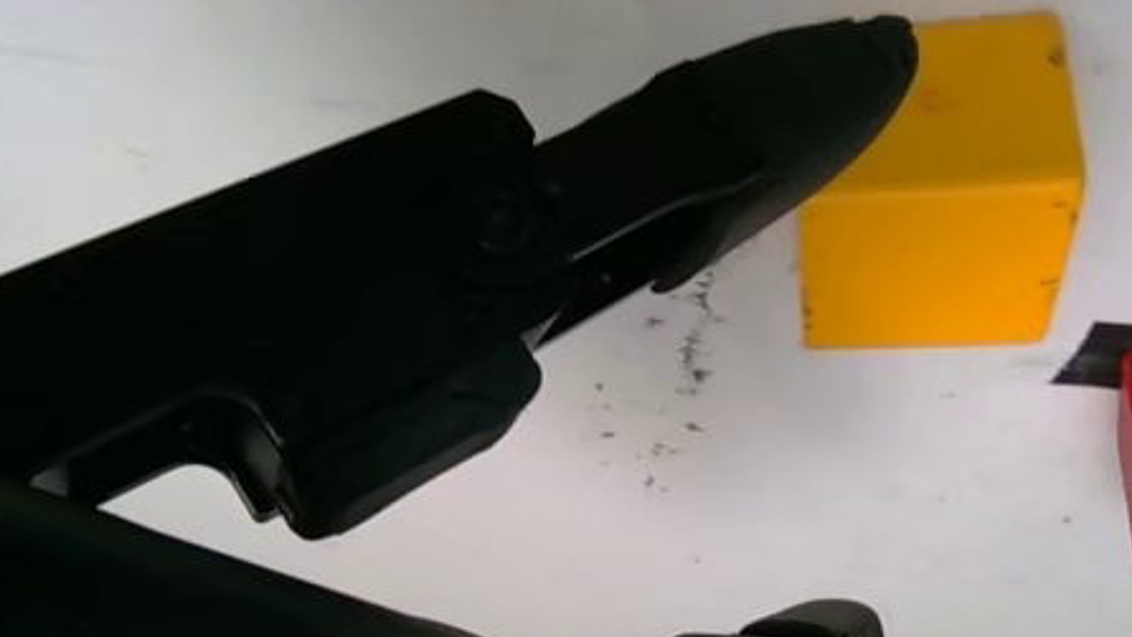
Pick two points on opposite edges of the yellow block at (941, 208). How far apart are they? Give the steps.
Actual size: about 6.3 cm
Edge pixels: (936, 24), (945, 343)
Apparent size = sqrt((945 - 936)^2 + (343 - 24)^2) = 319 px
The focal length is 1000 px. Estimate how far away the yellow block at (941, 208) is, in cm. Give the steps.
Distance from the camera = focal length * actual size / apparent size = 1000 * 6.3 / 319 = 19.7 cm
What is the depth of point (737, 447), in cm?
33.8
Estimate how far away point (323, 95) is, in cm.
23.3
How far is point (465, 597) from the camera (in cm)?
47.6
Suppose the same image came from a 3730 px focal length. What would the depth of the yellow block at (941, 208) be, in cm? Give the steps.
Distance from the camera = focal length * actual size / apparent size = 3730 * 6.3 / 319 = 73.7 cm
